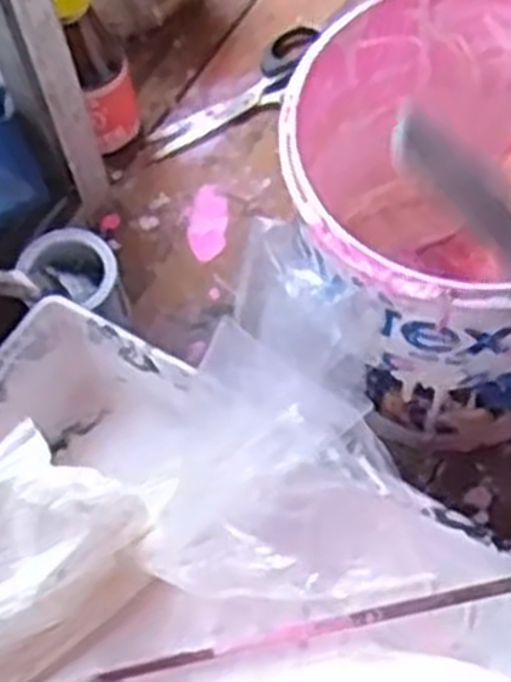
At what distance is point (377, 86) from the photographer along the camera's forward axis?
1.983 feet

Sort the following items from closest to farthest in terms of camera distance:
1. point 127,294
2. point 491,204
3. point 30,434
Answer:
point 491,204 → point 30,434 → point 127,294

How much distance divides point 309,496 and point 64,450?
195mm

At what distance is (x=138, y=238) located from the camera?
0.724 meters

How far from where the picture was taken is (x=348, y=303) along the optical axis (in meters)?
0.525

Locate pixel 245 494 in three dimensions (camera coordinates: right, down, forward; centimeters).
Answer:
(-0.5, 7.4, 52.2)

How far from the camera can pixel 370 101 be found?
611mm

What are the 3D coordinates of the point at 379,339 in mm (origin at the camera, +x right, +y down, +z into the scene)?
(62, 0, 542)

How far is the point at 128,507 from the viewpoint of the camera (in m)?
0.568

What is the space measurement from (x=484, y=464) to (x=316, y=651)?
0.513ft

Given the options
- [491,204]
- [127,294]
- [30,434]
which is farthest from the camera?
[127,294]

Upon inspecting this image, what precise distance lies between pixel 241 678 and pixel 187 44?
43.7cm

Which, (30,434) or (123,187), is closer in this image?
(30,434)

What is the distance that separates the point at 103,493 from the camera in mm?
565

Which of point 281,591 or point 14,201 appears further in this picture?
point 14,201

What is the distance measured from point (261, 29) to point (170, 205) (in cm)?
16.1

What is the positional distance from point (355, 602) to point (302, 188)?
21.1 centimetres

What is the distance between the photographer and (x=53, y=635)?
0.582m

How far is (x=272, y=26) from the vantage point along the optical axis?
79.9cm

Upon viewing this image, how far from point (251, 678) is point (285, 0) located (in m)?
0.491

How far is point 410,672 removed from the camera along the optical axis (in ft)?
1.674

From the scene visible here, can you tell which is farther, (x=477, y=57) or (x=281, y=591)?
(x=477, y=57)

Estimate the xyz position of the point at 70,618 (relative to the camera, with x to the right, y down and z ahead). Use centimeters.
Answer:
(-9.8, 14.7, 57.9)
